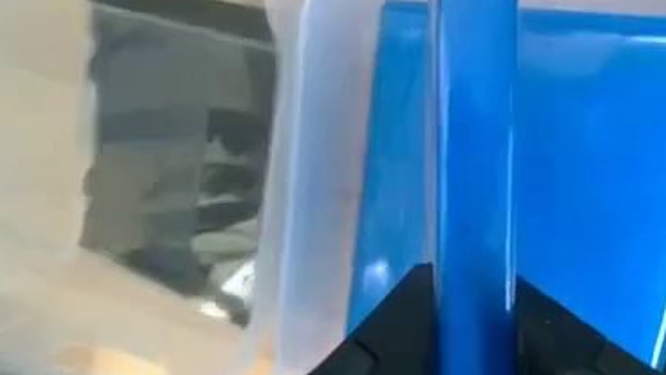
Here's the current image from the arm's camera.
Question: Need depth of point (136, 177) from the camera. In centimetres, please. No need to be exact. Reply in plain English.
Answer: Point (136, 177) has a depth from the camera of 32 cm.

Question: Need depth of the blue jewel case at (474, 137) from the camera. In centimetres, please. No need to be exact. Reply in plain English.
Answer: The blue jewel case at (474, 137) has a depth from the camera of 8 cm.

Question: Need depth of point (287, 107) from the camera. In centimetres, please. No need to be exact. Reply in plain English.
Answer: Point (287, 107) has a depth from the camera of 27 cm.

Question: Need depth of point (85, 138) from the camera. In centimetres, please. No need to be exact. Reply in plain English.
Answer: Point (85, 138) has a depth from the camera of 33 cm.

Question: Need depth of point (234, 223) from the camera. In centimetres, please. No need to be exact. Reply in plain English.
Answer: Point (234, 223) has a depth from the camera of 31 cm.

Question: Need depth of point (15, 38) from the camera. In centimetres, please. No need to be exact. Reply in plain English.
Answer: Point (15, 38) has a depth from the camera of 33 cm.

